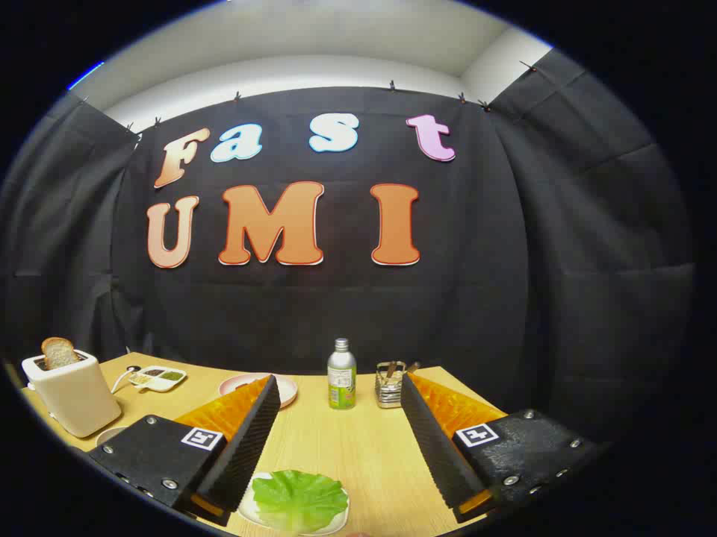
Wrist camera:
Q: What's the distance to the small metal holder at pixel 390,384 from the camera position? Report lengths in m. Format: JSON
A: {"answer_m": 0.478}
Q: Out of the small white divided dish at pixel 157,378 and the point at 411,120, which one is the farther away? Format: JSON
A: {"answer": "point at 411,120"}
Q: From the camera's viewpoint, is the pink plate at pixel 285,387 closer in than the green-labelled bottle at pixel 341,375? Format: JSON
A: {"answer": false}
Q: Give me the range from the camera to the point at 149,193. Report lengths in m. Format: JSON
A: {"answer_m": 0.767}
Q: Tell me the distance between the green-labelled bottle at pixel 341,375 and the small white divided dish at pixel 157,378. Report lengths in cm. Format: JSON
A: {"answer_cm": 52.8}
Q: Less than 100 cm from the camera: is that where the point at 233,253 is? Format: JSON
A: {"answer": true}
